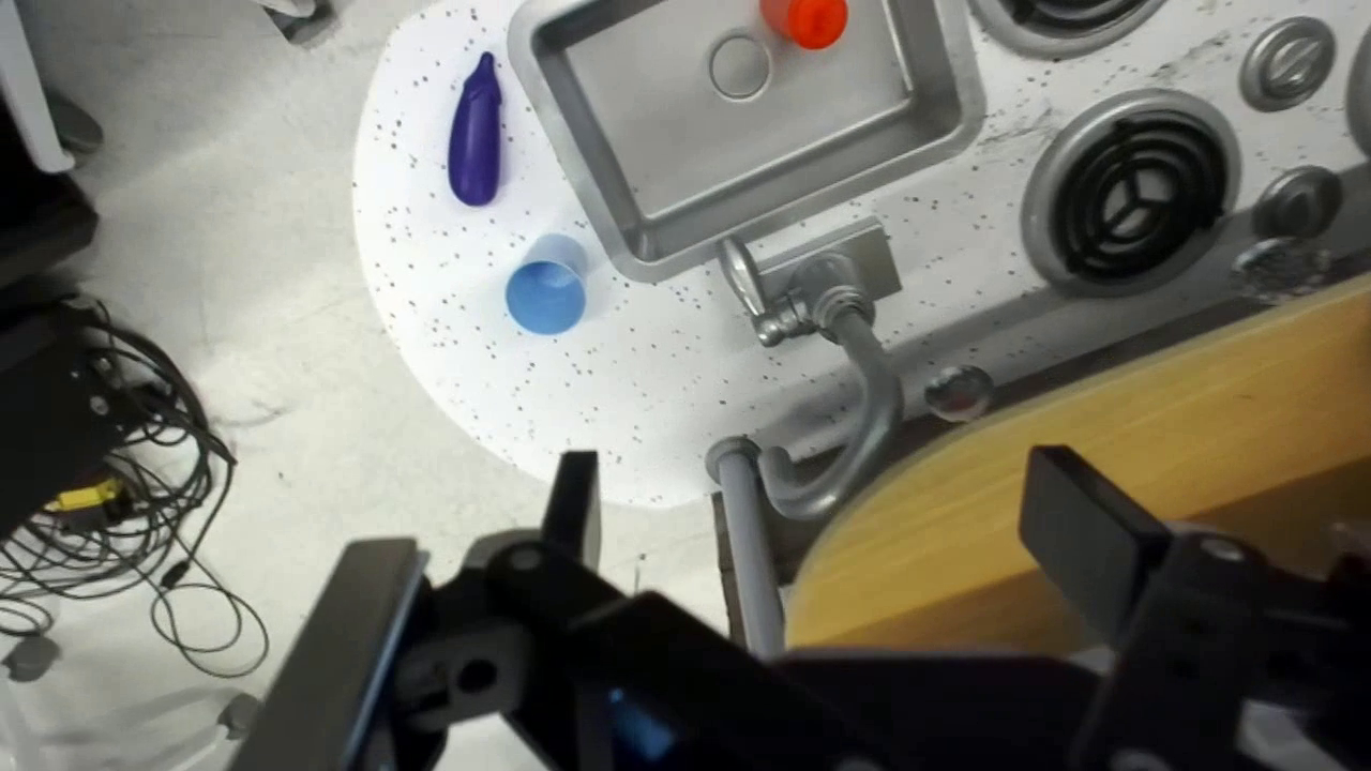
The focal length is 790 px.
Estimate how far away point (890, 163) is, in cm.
48.5
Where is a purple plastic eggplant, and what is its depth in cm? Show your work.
Position in the image: (473, 151)
Edges: (472, 206), (478, 62)
Apparent size = √((478 - 472)² + (206 - 62)²) = 144 px
Actual size ≈ 8.0 cm
Depth = focal length · actual size / apparent size = 790 · 8.0 / 144 = 43.9 cm
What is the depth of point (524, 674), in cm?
11.5
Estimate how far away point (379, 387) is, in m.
1.17
